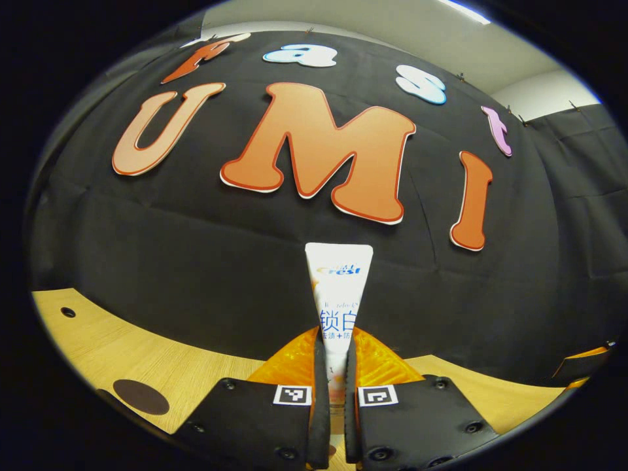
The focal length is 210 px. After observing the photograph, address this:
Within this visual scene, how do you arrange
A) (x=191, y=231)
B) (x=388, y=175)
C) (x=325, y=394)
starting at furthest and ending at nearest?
1. (x=388, y=175)
2. (x=191, y=231)
3. (x=325, y=394)

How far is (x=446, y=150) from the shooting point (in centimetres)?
47.4

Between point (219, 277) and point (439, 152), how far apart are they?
2.159 ft

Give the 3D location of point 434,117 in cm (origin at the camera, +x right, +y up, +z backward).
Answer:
(35.5, 42.0, -46.5)

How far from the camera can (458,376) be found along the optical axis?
359 mm

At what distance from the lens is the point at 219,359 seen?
0.357 meters

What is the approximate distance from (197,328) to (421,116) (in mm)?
846

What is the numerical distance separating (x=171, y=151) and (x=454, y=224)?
0.747 metres

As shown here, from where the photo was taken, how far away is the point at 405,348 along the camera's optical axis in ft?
1.565

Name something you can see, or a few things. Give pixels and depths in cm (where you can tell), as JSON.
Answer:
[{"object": "coaster", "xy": [140, 396]}, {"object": "toothpaste", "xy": [337, 294], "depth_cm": 10.8}]

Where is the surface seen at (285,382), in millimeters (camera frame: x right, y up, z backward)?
(-14, -69, -67)

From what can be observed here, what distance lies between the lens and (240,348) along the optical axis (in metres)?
0.379

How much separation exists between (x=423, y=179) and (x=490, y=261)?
0.417 meters

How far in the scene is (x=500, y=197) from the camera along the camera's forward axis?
51.1 centimetres

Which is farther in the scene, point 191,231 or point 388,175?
point 388,175

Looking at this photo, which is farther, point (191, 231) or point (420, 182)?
point (420, 182)

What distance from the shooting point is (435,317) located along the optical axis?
0.494 metres

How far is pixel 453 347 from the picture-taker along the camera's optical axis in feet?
1.692
